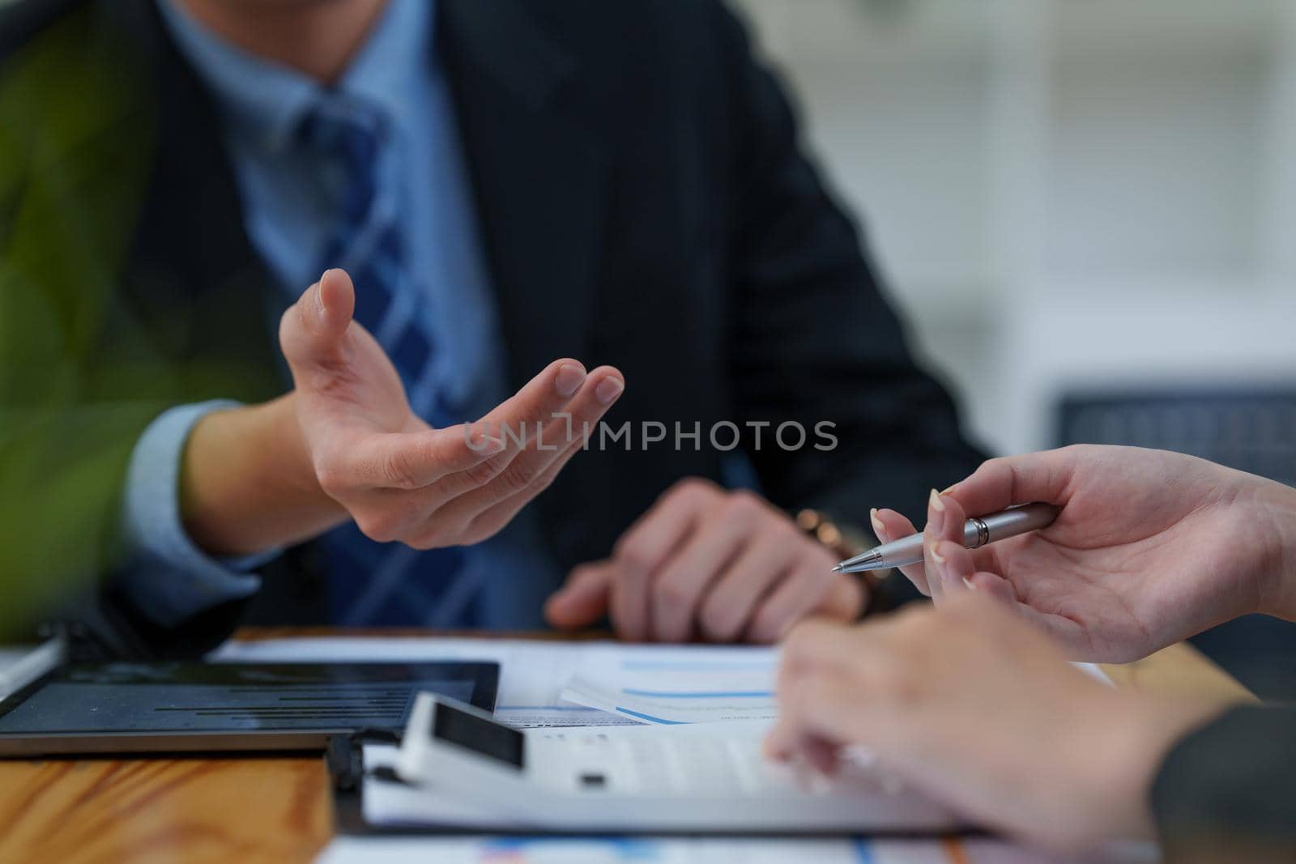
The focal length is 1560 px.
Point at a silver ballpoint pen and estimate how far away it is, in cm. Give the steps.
Position in the image: (969, 538)
Opposite edges: (833, 569), (1055, 509)
Size in the image = √((1055 − 833)² + (569 − 509)²) = 230 px
Physical size ≈ 10.2 cm
Depth = focal length × physical size / size in the image = 1560 × 10.2 / 230 = 69.2 cm
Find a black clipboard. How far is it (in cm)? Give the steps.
Position in the image: (356, 823)
Opposite edges: (330, 786), (984, 833)
Size in the image = √((984 − 330)² + (833 − 786)²) = 656 px
Physical size ≈ 26.0 cm
Depth = focal length × physical size / size in the image = 1560 × 26.0 / 656 = 61.8 cm
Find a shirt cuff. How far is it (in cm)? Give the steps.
Position in the image: (165, 537)
Opposite edges: (159, 414), (188, 617)
Size in the image = √((188 − 159)² + (617 − 414)²) = 205 px
Physical size ≈ 11.6 cm
Depth = focal length × physical size / size in the image = 1560 × 11.6 / 205 = 88.3 cm
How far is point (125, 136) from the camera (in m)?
1.086
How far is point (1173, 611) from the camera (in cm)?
67.4
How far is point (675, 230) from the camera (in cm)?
123.1
